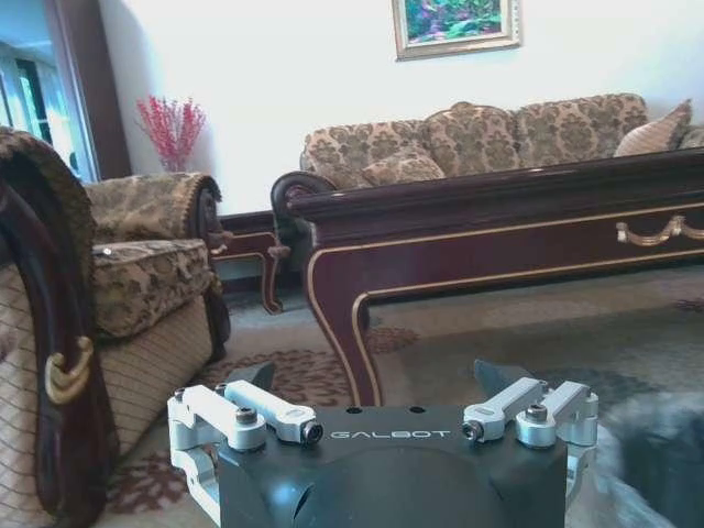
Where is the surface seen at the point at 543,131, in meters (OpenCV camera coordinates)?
(1.101, -0.808, 2.503)

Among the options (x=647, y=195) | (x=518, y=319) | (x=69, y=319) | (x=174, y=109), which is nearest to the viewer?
(x=69, y=319)

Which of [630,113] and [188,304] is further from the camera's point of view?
[630,113]

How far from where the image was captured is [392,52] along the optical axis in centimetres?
273.0

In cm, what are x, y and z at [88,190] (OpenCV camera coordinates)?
(-88.0, -26.4, 142.4)

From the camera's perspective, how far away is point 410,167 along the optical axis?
232.4 centimetres

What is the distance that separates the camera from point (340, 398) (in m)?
1.103

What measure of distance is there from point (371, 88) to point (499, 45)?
2.812ft

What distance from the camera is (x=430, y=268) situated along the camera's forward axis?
2.737ft

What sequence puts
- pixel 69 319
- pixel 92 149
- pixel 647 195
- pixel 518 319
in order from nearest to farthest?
pixel 69 319 → pixel 647 195 → pixel 518 319 → pixel 92 149

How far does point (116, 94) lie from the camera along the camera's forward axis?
2.700 m

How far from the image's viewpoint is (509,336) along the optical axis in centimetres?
141.3

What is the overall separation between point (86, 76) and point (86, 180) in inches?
23.34

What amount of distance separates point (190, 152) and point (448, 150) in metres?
1.624

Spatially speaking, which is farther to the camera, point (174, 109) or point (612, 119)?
point (174, 109)

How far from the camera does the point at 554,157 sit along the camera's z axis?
2.454 metres

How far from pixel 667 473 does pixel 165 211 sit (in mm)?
1326

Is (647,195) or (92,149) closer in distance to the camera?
(647,195)

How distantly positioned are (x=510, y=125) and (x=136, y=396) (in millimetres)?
2423

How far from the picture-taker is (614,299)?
1.655 m

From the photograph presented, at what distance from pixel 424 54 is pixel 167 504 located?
2767 mm

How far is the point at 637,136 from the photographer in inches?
89.43

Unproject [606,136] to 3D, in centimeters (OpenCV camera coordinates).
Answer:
(145.4, -77.1, 247.8)
